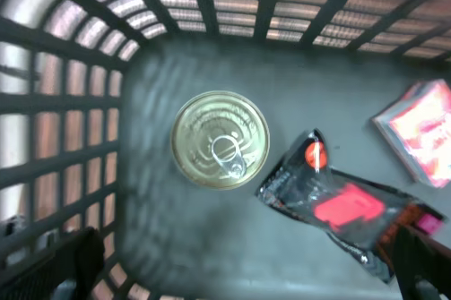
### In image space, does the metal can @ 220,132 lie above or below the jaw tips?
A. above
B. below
A.

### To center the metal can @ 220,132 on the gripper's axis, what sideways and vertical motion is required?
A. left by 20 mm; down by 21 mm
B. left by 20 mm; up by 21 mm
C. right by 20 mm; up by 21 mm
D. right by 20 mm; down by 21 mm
A.

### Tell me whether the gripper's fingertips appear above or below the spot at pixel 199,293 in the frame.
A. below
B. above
B.

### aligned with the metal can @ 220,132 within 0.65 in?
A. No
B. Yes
A.

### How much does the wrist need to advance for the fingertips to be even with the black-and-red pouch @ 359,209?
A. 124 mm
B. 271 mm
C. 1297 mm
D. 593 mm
A.

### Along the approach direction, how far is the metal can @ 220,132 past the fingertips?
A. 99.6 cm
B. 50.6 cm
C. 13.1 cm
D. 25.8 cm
C.

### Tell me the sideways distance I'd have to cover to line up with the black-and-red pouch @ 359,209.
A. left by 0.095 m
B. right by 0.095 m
B.

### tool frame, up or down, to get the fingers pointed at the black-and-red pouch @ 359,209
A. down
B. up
A.

